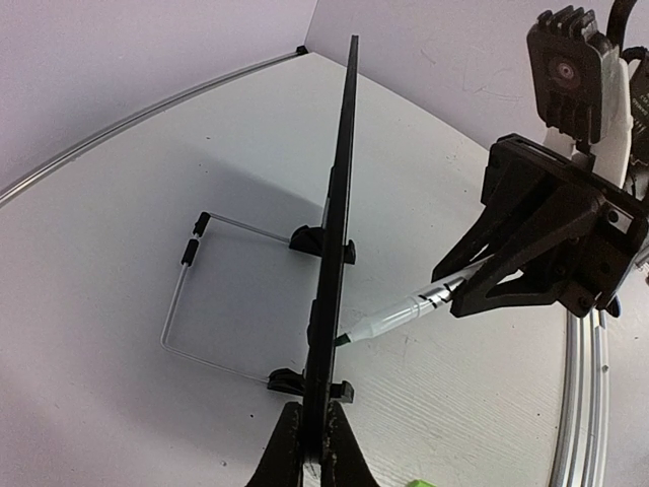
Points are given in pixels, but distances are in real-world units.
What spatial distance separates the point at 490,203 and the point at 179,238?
0.298m

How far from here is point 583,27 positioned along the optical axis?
8.4 centimetres

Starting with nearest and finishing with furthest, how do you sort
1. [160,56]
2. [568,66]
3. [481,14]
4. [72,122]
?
[568,66]
[72,122]
[160,56]
[481,14]

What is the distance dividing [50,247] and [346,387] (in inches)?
12.88

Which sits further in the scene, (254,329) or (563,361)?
(563,361)

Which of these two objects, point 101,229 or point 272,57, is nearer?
point 101,229

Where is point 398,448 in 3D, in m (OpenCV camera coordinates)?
(0.074, 0.191, 0.267)

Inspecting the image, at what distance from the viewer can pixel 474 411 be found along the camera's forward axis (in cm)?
30.7

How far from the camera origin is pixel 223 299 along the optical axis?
31.7cm

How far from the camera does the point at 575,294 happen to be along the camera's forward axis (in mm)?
146

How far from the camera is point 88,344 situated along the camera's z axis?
24.8cm

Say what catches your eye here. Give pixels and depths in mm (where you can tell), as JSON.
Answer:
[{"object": "wire stand", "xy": [178, 295]}, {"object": "board", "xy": [341, 194], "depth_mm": 115}]

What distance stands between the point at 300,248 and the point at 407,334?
0.148 metres

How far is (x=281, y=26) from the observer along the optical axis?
67.6cm

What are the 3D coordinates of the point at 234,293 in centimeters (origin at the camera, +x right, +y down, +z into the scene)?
(-7.8, 5.4, 32.4)

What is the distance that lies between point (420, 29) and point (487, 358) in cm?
67.6

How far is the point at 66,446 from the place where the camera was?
0.188 m

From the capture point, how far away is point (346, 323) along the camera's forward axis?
1.110ft
